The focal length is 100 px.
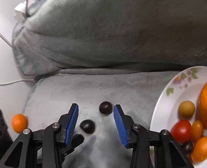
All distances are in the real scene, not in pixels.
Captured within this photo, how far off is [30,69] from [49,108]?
173 millimetres

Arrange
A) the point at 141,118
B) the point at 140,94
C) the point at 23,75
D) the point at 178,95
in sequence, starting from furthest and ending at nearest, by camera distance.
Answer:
the point at 23,75 → the point at 140,94 → the point at 141,118 → the point at 178,95

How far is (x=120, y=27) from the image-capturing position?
0.109 metres

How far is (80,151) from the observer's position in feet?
0.512

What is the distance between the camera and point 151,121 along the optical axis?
11.1cm

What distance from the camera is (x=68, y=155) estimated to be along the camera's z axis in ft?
0.518

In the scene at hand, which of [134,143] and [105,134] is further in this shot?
[105,134]

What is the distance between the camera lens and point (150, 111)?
145 millimetres

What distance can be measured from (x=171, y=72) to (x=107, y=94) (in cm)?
13.3

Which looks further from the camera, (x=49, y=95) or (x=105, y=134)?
(x=49, y=95)

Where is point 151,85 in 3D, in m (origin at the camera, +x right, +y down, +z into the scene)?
(0.086, 0.004, 0.165)

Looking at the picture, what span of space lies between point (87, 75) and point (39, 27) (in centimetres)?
16.2

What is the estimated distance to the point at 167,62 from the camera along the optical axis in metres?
0.146

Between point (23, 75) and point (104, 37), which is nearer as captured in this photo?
point (104, 37)

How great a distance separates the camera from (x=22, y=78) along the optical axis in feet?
1.071

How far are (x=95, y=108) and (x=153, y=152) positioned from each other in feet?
0.442

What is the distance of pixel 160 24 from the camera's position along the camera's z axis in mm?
89

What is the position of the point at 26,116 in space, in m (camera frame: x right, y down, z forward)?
(-0.294, 0.131, 0.290)

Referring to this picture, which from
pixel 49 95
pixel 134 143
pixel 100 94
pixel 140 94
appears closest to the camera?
pixel 134 143

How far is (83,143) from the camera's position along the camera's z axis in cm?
16.3

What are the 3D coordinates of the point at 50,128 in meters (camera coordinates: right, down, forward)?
(-0.041, 0.036, 0.066)

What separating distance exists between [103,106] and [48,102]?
0.633 feet

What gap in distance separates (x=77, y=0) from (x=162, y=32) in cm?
11.1
